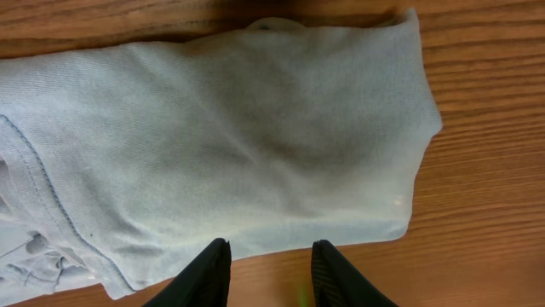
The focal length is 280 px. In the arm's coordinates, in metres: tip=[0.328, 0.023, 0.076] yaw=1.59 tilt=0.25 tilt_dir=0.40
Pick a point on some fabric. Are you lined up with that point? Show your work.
Fabric: pixel (243, 136)
Where the gripper would land: (258, 136)
Gap right in the picture ≈ -0.008 m
Gap up in the picture ≈ 0.001 m
Picture right, in the arm's axes = (cos(yaw), sin(yaw)) = (cos(1.59), sin(1.59)) = (-0.019, 1.000)
Picture up, in the arm's axes = (-sin(yaw), cos(yaw)) = (-1.000, -0.019)
Move = gap right × picture right + gap up × picture up = -0.008 × (-0.019, 1.000) + 0.001 × (-1.000, -0.019) = (-0.001, -0.008) m
Target = tip + move = (0.328, 0.023) + (-0.001, -0.008) = (0.327, 0.015) m
Distance to move = √((-0.001)² + (-0.008)²) = 0.008 m
Lined up (within 0.02 m)? 0.008 < 0.02, so yes
